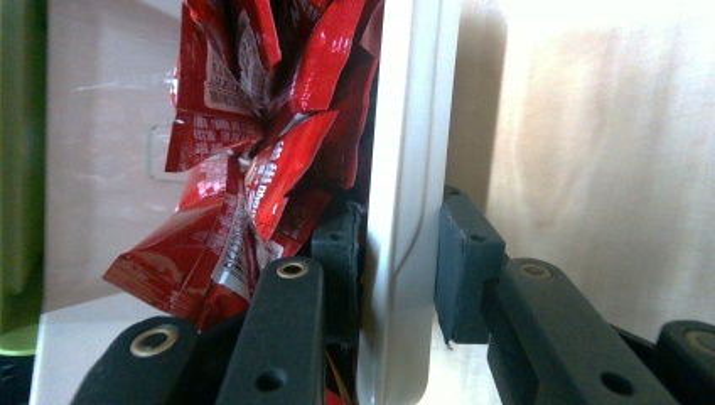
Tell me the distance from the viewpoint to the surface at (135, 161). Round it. About 0.15 metres.
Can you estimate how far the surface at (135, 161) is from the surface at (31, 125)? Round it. Straight line: 0.03 metres.
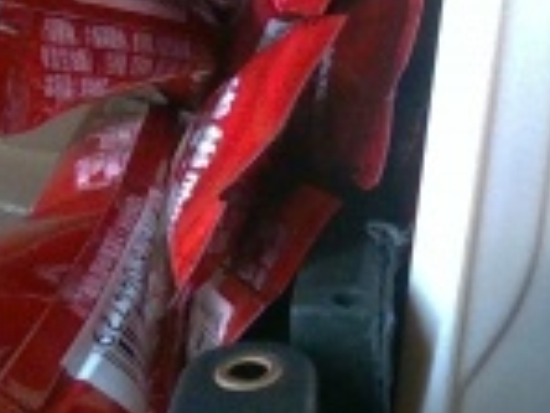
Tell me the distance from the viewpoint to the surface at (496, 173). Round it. About 0.08 metres.
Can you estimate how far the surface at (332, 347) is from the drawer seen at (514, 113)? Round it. Straight line: 0.03 metres.
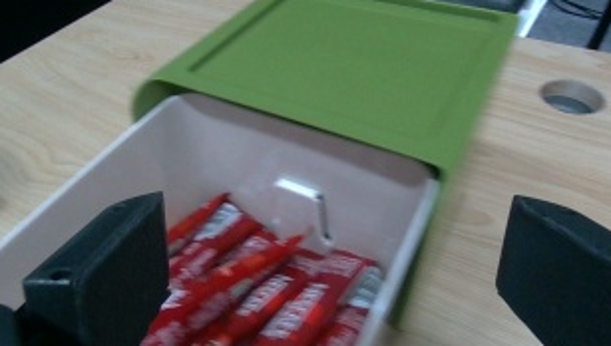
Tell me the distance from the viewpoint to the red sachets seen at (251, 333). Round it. About 0.17 metres.
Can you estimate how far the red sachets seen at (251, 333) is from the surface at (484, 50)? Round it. Straight line: 0.16 metres.
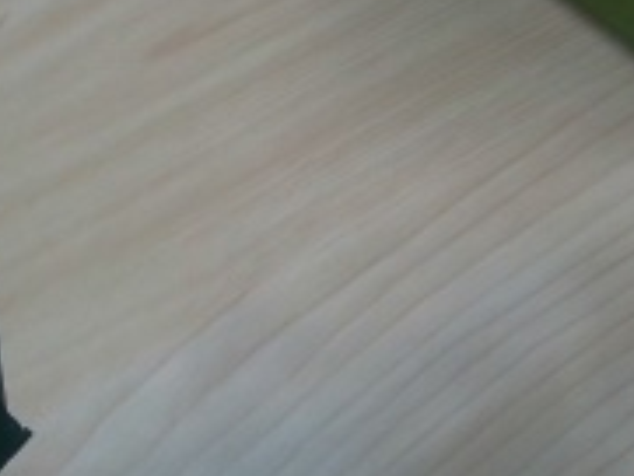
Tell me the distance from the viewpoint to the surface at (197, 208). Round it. About 0.20 metres.
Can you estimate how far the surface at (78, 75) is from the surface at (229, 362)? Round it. Straight line: 0.12 metres.
